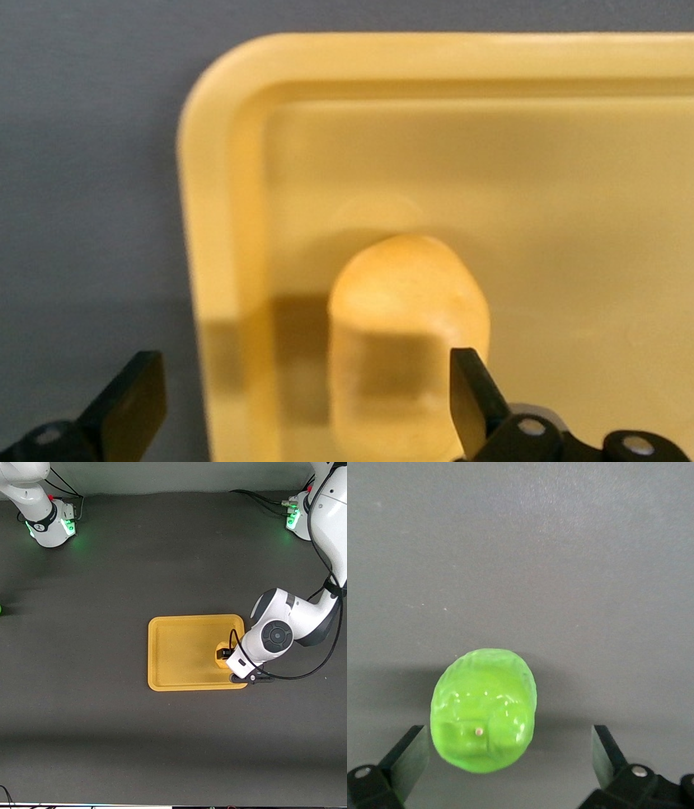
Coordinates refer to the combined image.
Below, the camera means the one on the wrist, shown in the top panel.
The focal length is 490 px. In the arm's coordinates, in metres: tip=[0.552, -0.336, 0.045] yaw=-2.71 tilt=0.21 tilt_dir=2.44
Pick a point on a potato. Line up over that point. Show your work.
Potato: at (405, 318)
Spot straight below the gripper: (305, 314)
Error right in the image ≈ 0.036 m
Error up in the image ≈ 0.015 m
Image right, in the arm's axes = (cos(yaw), sin(yaw)) = (cos(-2.71), sin(-2.71)) = (-0.908, -0.418)
Image up, in the arm's axes = (-sin(yaw), cos(yaw)) = (0.418, -0.908)
Move = error right × image right + error up × image up = 0.036 × (-0.908, -0.418) + 0.015 × (0.418, -0.908) = (-0.026, -0.029) m
Target = tip + move = (0.552, -0.336) + (-0.026, -0.029) = (0.526, -0.365) m
Distance to move = √((-0.026)² + (-0.029)²) = 0.039 m
Already lined up (within 0.02 m)? 0.039 ≥ 0.02, so no
